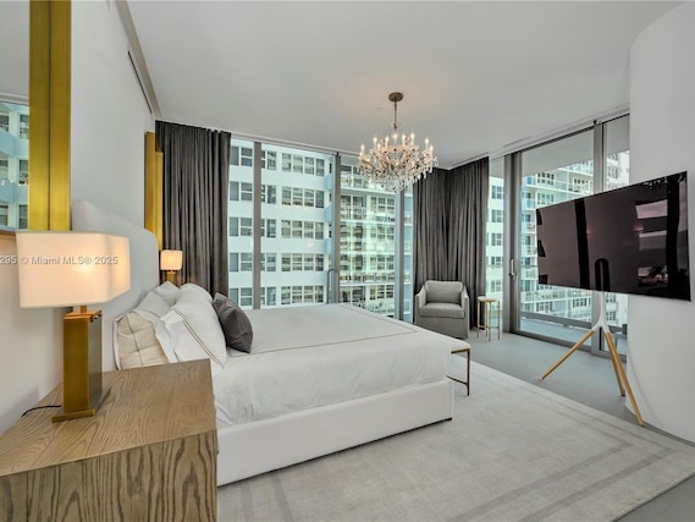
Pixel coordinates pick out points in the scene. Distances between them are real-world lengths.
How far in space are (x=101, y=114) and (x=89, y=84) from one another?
254mm

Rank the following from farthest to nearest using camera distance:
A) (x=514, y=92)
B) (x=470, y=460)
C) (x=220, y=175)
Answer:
(x=220, y=175), (x=514, y=92), (x=470, y=460)

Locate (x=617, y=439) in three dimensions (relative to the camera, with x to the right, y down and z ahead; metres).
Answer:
(1.84, 1.22, 2.21)

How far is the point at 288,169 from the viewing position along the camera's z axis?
5008 mm

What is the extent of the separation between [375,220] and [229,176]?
246cm

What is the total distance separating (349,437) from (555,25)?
10.7 ft

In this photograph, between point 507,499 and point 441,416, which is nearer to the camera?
point 507,499

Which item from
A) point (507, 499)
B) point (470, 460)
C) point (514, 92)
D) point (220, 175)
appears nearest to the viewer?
point (507, 499)

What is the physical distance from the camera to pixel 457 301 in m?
5.26

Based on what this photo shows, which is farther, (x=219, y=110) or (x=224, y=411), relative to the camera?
(x=219, y=110)

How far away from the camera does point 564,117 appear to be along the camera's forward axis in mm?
3945

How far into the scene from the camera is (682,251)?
2.19 metres

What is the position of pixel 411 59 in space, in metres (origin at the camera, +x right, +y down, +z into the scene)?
(0.55, -1.74, 2.81)

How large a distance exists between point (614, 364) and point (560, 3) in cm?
282

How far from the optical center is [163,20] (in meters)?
2.43

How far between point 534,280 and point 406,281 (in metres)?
2.05

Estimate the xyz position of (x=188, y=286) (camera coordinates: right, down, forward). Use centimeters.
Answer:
(-140, 23, 290)

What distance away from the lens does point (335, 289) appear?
17.1 feet

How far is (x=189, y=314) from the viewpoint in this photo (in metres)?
1.85

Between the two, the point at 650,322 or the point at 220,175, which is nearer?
the point at 650,322

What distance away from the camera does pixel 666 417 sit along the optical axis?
92.3 inches

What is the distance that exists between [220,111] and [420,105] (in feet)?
7.64

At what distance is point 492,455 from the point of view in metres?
2.02
